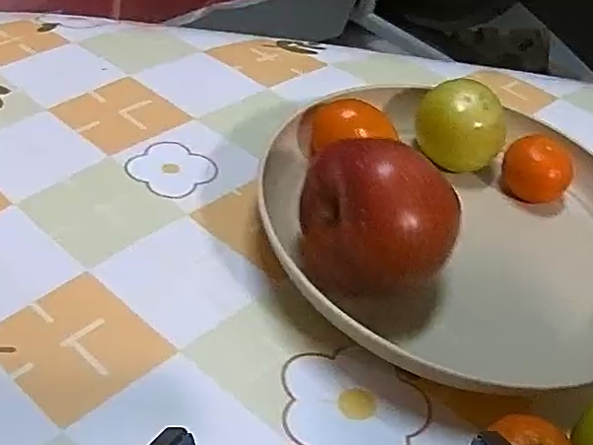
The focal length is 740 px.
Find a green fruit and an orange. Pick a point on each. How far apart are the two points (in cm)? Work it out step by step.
Green fruit: at (461, 127), depth ≈ 35.8 cm
Orange: at (538, 168), depth ≈ 36.3 cm
Gap in the image plane ≈ 4.5 cm
Depth gap = 36.3 − 35.8 = 0.5 cm
Distance = √(gap in the image plane² + depth gap²) = √(4.5² + 0.5²) = 4.5 cm
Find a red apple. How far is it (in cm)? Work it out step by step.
Pixel: (379, 212)
Opposite edges: (299, 216), (460, 216)
Span in the image = 460 − 299 = 161 px
True span ≈ 6.2 cm
Distance = focal length × true span ÷ span in the image = 740 × 6.2 ÷ 161 = 28.5 cm
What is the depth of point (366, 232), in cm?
26.8
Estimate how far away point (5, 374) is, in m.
0.25
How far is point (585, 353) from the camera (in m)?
0.30
